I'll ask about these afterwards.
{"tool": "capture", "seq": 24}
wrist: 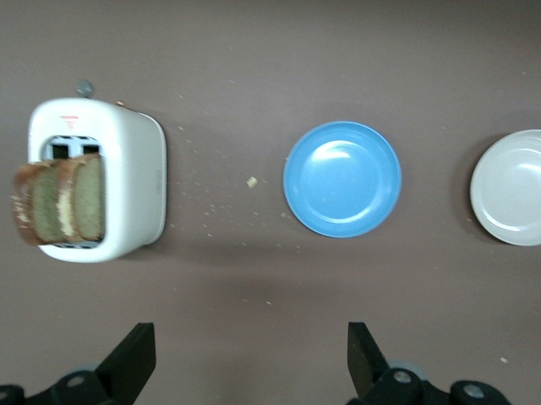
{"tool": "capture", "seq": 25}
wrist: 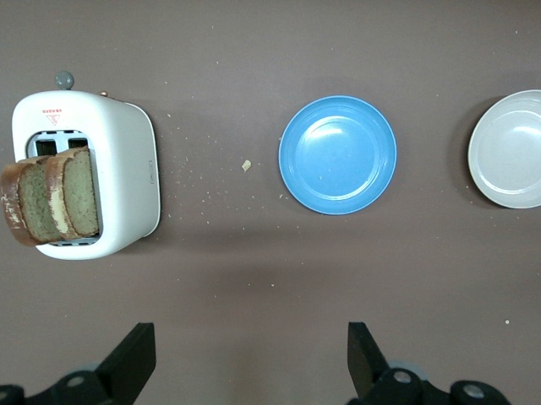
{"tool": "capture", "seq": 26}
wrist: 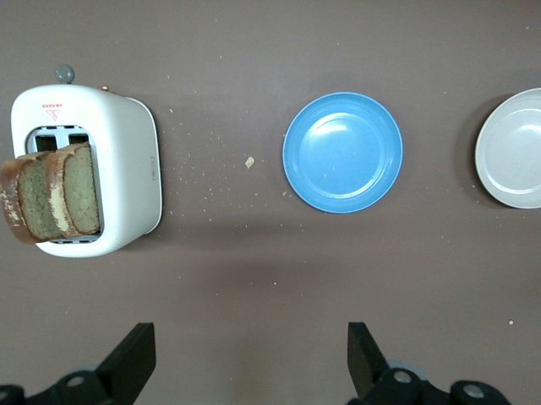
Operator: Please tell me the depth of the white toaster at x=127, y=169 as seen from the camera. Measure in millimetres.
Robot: Maybe 435 millimeters.
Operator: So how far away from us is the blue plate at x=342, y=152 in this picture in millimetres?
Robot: Close to 552 millimeters.
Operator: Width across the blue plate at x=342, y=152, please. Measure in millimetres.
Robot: It's about 198 millimeters across.
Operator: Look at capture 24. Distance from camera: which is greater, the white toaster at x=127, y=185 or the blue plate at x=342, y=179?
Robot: The blue plate sits farther back.
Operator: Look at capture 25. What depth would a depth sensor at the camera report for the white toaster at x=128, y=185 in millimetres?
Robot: Roughly 449 millimeters from the viewpoint.
